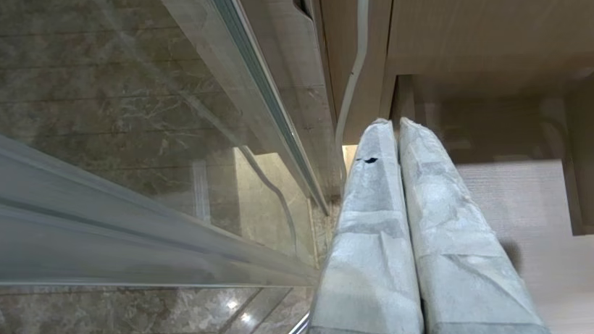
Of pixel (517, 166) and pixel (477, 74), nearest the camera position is pixel (477, 74).
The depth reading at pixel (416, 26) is 342 mm.
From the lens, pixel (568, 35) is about 352 mm away.
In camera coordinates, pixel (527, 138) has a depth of 539 mm.
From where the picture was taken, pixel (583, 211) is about 502 mm away.
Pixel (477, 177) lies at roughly 539 mm from the camera.
